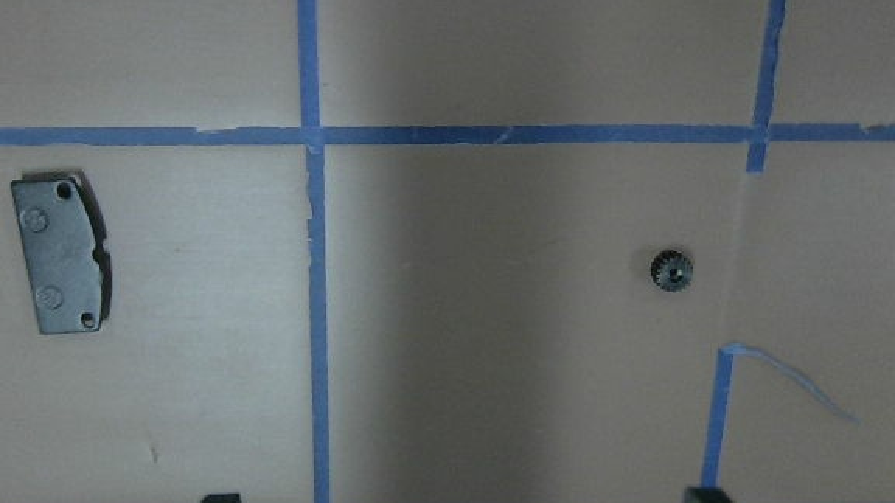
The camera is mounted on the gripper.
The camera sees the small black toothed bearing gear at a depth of 40.9 centimetres.
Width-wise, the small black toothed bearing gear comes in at 2.3 centimetres.
